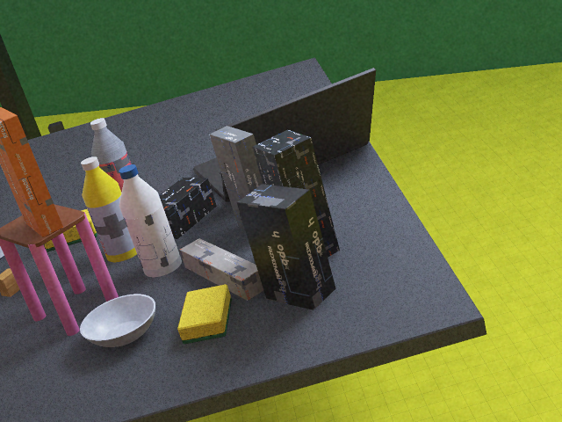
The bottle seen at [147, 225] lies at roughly 4.8 feet from the camera.
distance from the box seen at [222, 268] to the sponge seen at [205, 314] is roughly 0.4 feet
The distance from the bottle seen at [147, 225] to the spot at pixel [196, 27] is 11.3 feet.
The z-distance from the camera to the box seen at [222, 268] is 4.5 feet.
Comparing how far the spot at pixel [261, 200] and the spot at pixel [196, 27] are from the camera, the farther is the spot at pixel [196, 27].
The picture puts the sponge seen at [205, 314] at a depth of 4.2 feet.
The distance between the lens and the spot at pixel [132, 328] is 4.5 feet.
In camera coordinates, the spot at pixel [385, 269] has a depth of 4.4 feet.
